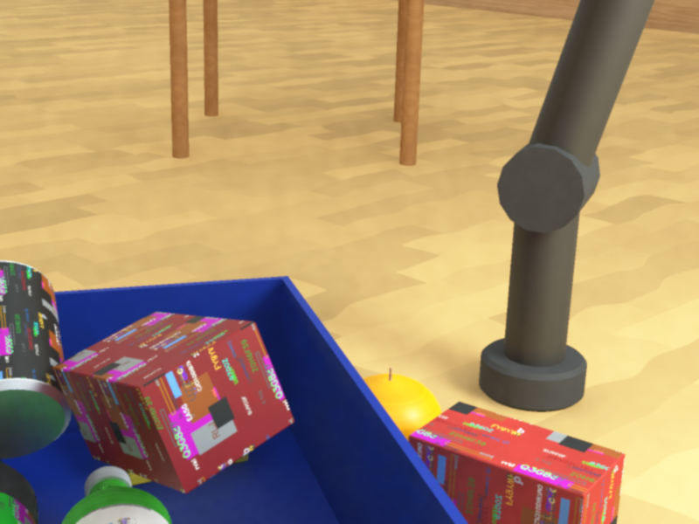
- depth to the surface at x=64, y=123: 202.4 cm
- which farther the surface at x=172, y=277 vs the box at x=175, y=396: the surface at x=172, y=277
- the surface at x=194, y=307 camera depth: 83.8 cm
- camera-to-surface at x=669, y=145 distance: 199.8 cm
- the surface at x=240, y=182 z-depth: 163.6 cm
- the surface at x=29, y=385 z-depth: 62.8 cm
- estimated depth of the surface at x=412, y=348: 103.4 cm
